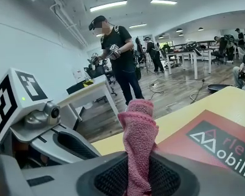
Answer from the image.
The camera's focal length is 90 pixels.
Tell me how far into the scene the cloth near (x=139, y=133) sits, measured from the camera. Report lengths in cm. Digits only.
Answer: 8.7
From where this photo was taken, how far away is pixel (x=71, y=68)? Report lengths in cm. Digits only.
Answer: 304.6
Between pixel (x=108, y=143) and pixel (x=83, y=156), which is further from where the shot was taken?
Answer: pixel (x=108, y=143)
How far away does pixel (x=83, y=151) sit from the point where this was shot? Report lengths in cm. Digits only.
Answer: 14.3
